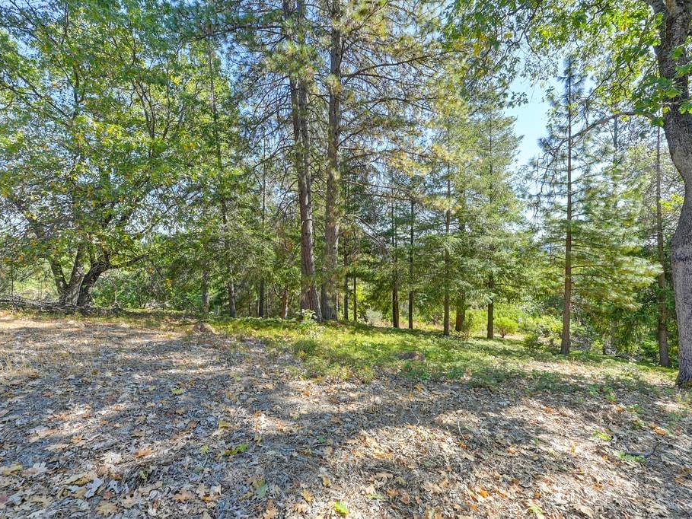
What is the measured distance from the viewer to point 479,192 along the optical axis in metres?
13.4

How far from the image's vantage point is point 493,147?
14286 mm

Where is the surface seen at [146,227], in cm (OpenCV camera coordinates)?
(-534, -85, 813)

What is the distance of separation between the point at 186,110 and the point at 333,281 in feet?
22.2

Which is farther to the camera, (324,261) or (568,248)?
(568,248)

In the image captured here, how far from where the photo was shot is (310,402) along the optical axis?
395 cm

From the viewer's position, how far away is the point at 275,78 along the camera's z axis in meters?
8.96

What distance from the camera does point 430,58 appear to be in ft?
27.1

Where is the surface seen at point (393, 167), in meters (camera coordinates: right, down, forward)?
(1.50, -2.89, 9.49)

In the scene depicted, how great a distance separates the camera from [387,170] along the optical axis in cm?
1034

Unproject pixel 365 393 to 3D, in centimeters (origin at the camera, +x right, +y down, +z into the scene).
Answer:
(29, 193, 440)

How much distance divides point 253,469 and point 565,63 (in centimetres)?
989

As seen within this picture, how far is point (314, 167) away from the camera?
8759 millimetres

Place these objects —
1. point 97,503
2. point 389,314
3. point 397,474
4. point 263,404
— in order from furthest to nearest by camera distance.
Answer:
1. point 389,314
2. point 263,404
3. point 397,474
4. point 97,503

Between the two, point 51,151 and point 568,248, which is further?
point 568,248

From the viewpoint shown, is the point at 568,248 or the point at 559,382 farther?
the point at 568,248

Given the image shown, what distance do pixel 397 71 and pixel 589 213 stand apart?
8231mm

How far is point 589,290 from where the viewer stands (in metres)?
11.4

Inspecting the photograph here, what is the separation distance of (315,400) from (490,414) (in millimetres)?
2242

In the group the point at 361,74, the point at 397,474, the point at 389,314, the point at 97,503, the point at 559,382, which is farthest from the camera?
the point at 389,314

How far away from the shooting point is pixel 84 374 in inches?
162

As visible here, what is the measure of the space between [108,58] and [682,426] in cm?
1280

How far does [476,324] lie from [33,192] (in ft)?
62.5
